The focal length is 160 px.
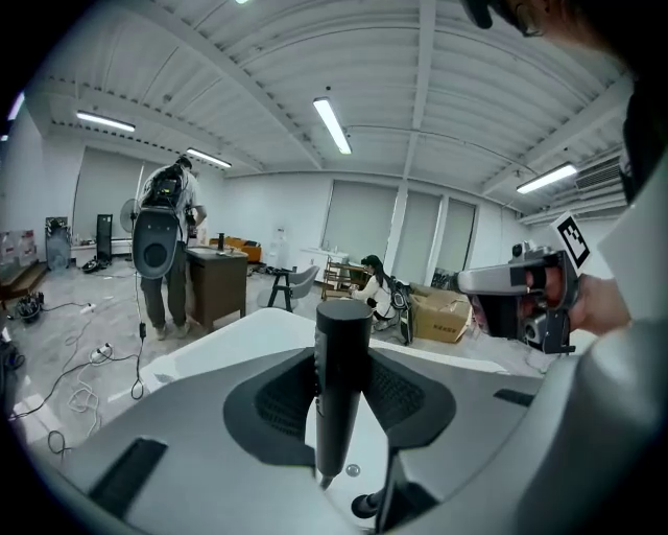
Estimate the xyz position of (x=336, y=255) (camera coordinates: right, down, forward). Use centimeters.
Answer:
(1.3, -30.0, 332.8)

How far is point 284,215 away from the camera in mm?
4064

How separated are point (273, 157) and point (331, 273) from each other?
10.958ft

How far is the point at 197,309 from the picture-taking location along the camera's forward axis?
1115mm

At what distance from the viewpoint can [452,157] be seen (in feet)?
6.594

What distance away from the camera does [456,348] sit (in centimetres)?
179.7

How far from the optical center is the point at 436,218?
3164 millimetres

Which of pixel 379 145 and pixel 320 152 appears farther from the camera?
pixel 320 152

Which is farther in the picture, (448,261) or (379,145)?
(448,261)

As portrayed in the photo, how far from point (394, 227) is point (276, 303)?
3045mm

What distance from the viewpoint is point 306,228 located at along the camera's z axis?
3933 millimetres

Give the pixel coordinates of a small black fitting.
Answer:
[363, 505]

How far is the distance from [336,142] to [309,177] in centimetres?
185.7

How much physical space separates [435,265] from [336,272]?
7.261 ft

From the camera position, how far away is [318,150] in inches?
116.04

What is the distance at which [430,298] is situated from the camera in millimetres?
2252

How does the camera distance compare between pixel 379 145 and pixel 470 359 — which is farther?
pixel 379 145

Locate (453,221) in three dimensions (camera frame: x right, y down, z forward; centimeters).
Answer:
(264.6, -109.8, 300.0)
